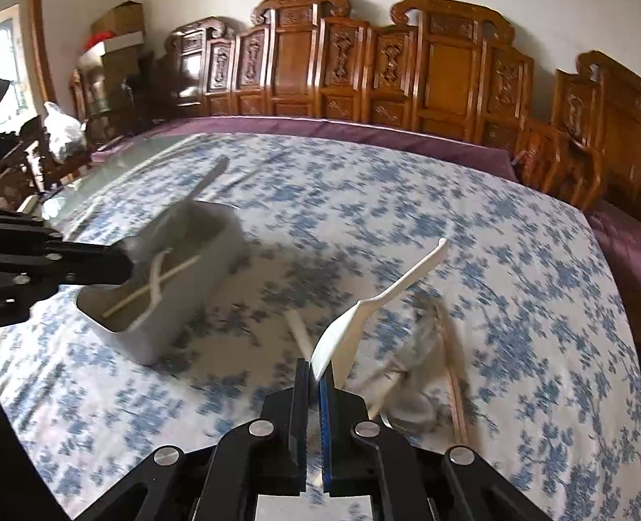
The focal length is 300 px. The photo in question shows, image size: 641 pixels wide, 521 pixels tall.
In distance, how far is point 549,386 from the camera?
215 millimetres

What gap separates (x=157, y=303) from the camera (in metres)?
0.237

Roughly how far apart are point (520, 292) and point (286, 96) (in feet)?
4.430

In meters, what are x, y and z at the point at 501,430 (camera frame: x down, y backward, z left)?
(0.137, -0.191, -0.154)

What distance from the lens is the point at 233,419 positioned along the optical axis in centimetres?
21.1

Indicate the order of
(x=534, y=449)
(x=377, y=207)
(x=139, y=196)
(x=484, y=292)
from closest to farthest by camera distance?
(x=534, y=449), (x=484, y=292), (x=377, y=207), (x=139, y=196)

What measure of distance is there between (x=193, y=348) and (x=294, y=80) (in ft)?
4.461

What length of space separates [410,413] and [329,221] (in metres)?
0.274

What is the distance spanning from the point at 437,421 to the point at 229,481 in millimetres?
207

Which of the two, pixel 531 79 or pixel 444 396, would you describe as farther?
pixel 531 79

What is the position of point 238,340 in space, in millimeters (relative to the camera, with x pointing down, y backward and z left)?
(74, -271, 78)

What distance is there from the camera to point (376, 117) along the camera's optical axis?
46.70 inches

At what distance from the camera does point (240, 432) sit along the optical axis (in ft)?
0.231

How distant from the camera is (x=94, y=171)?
0.720 metres

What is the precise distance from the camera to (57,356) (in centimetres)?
24.4

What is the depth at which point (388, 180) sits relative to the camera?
51.7 cm

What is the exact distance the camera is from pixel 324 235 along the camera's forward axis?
39.2cm

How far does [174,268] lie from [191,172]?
32.1 cm

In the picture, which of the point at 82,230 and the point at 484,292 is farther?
the point at 82,230

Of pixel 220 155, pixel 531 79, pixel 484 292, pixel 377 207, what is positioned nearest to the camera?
pixel 484 292

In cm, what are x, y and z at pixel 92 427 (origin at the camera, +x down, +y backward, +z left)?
(14.8, -18.9, 21.3)

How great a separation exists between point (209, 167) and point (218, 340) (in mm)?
451

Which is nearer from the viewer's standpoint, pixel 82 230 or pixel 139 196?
pixel 82 230
